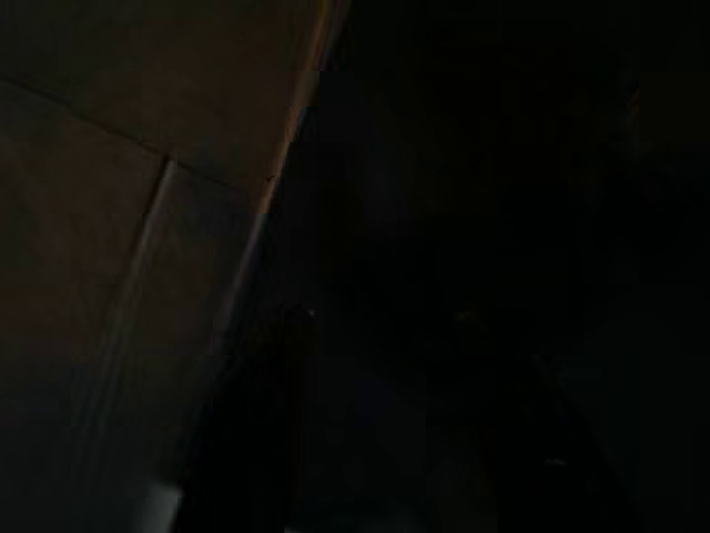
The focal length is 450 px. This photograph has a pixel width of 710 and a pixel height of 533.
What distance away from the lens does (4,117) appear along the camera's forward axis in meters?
0.22

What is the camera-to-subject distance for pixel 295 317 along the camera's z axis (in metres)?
0.10
